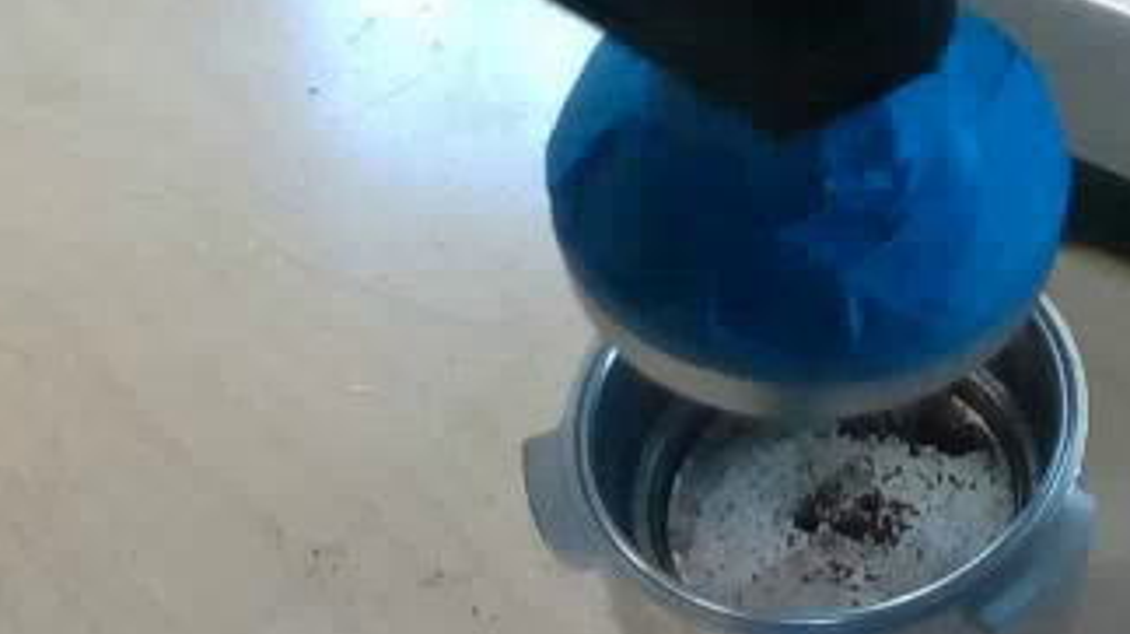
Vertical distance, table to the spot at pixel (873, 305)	10.3 cm.
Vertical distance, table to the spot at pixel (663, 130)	11.5 cm.
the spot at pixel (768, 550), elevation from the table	4.4 cm.
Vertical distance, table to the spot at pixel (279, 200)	0.0 cm.
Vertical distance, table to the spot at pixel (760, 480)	4.5 cm.
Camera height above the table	23.9 cm.
